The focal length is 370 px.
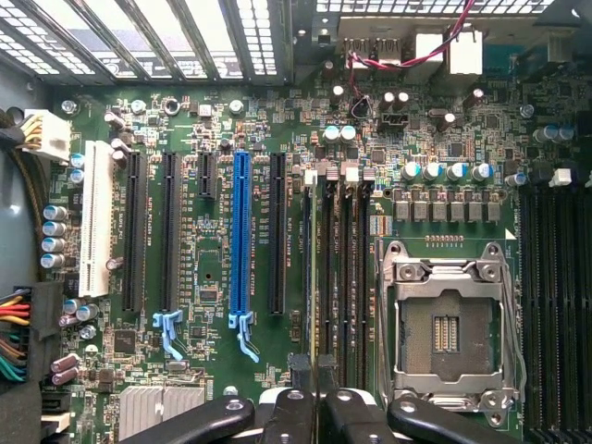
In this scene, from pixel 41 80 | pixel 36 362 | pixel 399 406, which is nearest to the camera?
pixel 399 406

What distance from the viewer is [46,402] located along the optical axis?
0.653 ft

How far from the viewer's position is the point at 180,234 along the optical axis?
0.211m

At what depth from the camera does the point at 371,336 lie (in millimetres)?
205

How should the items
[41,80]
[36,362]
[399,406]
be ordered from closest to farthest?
[399,406] < [36,362] < [41,80]

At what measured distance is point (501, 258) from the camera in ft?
0.680

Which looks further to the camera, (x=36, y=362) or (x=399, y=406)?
(x=36, y=362)

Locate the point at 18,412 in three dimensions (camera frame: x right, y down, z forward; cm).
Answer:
(-12.9, 8.7, 16.9)

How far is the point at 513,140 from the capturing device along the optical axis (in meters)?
0.212

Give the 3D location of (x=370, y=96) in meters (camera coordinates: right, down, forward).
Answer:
(0.044, -0.076, 0.214)

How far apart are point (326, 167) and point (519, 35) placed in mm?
124

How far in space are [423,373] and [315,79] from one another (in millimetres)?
180

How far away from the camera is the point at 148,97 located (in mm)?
216

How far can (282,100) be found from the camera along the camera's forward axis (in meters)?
0.215

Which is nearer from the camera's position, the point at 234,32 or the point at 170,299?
the point at 234,32

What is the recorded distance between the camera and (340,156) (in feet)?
0.699

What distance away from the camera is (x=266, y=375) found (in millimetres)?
206

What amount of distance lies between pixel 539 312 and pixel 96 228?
25.3 centimetres

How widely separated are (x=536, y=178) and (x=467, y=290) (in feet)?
0.237

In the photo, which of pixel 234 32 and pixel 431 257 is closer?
pixel 234 32

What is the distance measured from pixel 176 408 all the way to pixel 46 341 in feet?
0.259

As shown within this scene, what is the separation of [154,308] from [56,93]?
142 mm

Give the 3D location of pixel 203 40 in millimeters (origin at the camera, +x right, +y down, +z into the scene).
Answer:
(-43, -88, 171)
